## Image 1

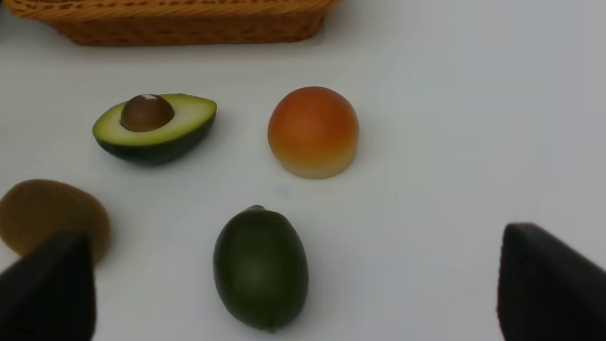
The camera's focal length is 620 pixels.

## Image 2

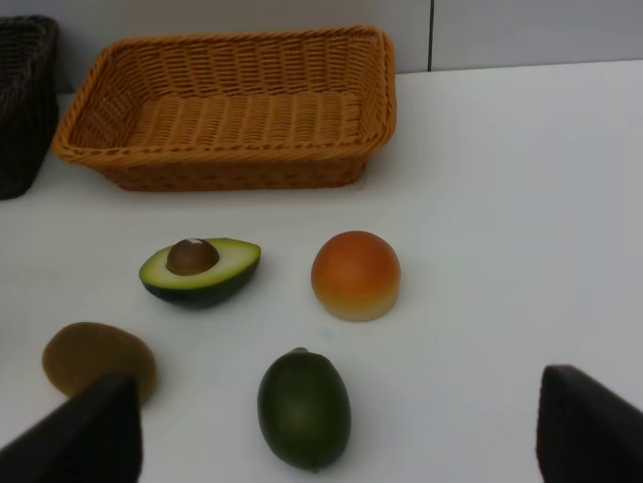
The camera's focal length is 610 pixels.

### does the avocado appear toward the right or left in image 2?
Left

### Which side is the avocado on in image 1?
Left

